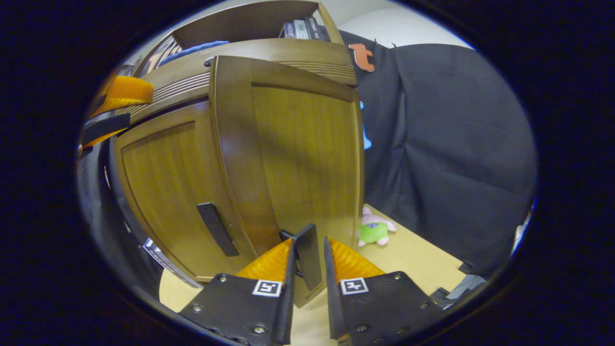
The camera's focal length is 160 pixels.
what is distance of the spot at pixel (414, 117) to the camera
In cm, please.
I'd say 60.6 centimetres.

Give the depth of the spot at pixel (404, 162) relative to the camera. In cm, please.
Estimated at 73.6 centimetres.

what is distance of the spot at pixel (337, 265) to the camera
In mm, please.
That's 89 millimetres.

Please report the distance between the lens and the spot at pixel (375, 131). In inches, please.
It's 27.0 inches away.

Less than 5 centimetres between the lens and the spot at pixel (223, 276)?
no

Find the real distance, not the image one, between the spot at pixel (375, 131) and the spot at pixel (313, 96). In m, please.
Around 0.655 metres.

